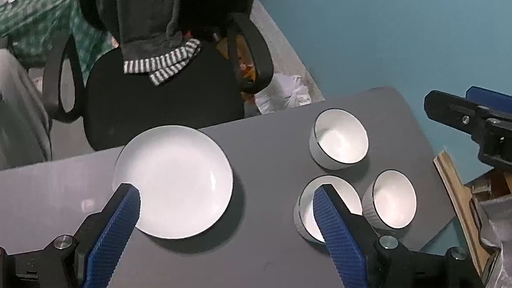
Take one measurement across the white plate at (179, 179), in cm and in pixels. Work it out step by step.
Physical size: about 17.1 cm
Edge pixels: (143, 132), (206, 229)
Size in pixels = sqrt((206 - 143)^2 + (229 - 132)^2) = 116 px
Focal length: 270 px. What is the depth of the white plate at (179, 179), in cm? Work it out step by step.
Depth = focal length * physical size / size in pixels = 270 * 17.1 / 116 = 39.8 cm
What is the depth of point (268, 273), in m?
0.353
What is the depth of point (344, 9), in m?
0.700
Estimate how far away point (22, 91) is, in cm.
90.3
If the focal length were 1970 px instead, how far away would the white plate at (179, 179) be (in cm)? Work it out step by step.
Depth = focal length * physical size / size in pixels = 1970 * 17.1 / 116 = 290.4 cm
